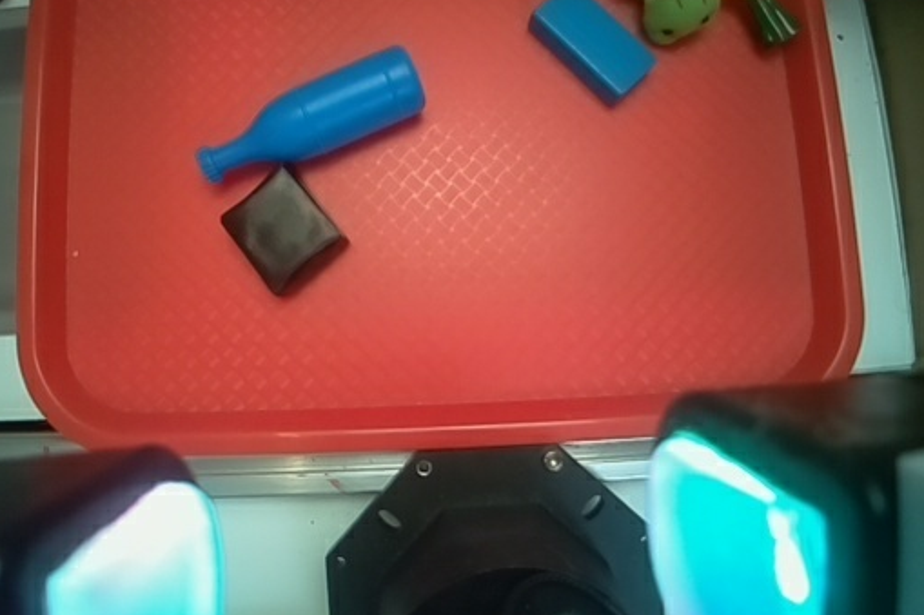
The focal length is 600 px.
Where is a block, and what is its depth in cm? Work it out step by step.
Pixel: (592, 42)
Opposite edges: (546, 1), (637, 84)
Apparent span = √((637 - 546)² + (84 - 1)²) = 123 px
True span ≈ 6.1 cm
Distance from the camera = focal length × true span / apparent span = 600 × 6.1 / 123 = 29.8 cm
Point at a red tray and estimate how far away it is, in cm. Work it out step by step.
Pixel: (432, 418)
Opposite edges: (23, 170), (837, 130)
Apparent span = √((837 - 23)² + (170 - 130)²) = 815 px
True span ≈ 40.3 cm
Distance from the camera = focal length × true span / apparent span = 600 × 40.3 / 815 = 29.7 cm
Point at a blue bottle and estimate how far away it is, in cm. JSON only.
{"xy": [318, 115], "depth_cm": 27.7}
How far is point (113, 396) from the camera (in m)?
0.289
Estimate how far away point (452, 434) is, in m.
0.273
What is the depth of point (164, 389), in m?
0.289
